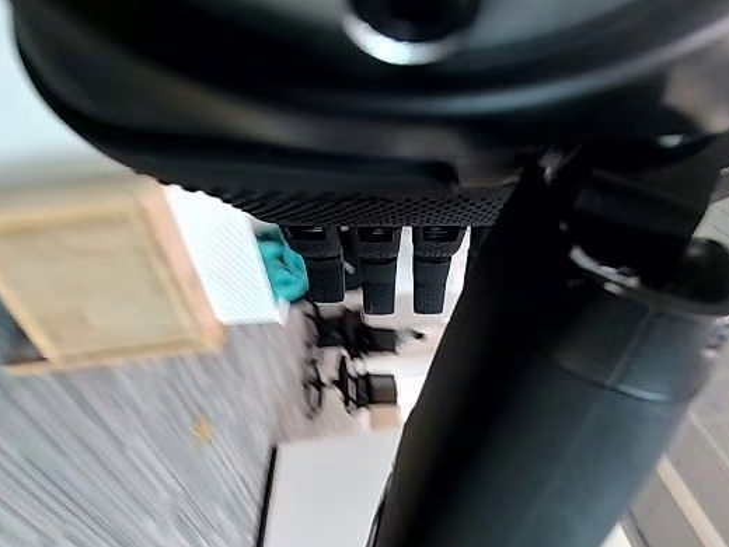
Comparing the surface at [6, 310] and the surface at [588, 515], the more distant object is the surface at [6, 310].
The z-distance from the camera to the surface at [496, 481] is 7 cm.
The camera's distance to the surface at [440, 191] comes out to 7 cm.
Seen from the camera, the surface at [470, 208] lies at a depth of 9 cm.
The segment joining the surface at [440, 191] and the surface at [496, 481] has a length of 5 cm.
In this photo, of the surface at [386, 181] and the surface at [220, 319], the more distant one is the surface at [220, 319].
